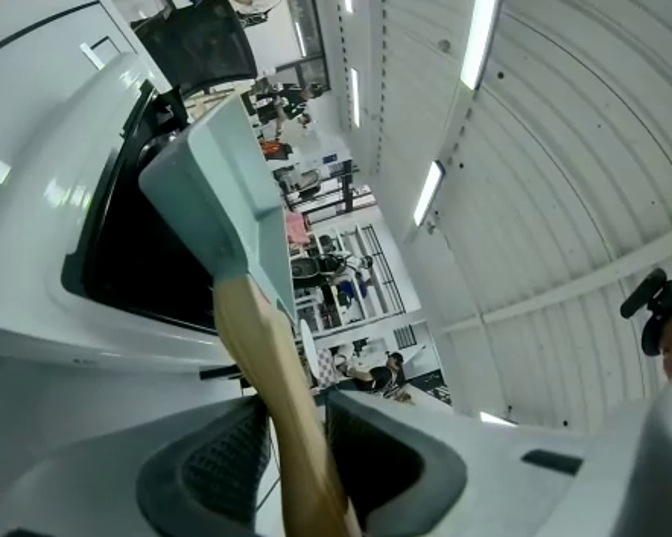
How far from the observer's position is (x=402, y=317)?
423.1 centimetres

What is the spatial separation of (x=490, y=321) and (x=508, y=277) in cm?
59.7

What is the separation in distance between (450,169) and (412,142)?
97.6 centimetres

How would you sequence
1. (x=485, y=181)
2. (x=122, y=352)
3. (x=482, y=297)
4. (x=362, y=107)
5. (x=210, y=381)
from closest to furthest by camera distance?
(x=122, y=352) → (x=210, y=381) → (x=485, y=181) → (x=482, y=297) → (x=362, y=107)

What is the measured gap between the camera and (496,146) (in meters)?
1.952

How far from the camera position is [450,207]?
312.1 centimetres

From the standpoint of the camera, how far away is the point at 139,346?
0.321 feet

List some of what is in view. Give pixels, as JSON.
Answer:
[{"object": "handle", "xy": [277, 402]}, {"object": "pan", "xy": [218, 183]}]

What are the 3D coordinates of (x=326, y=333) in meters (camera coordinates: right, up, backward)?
(-0.154, -1.120, -3.831)

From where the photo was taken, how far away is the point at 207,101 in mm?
2062

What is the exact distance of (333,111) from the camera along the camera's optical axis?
457.0 cm

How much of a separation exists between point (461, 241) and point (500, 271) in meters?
0.775

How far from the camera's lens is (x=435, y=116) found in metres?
2.643

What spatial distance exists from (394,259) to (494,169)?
262.2cm

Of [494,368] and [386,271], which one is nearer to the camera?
[494,368]

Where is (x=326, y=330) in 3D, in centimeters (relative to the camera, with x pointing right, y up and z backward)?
(-15.5, -106.8, -383.9)

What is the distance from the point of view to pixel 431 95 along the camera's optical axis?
2.515m

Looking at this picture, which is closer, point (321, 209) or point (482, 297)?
point (482, 297)
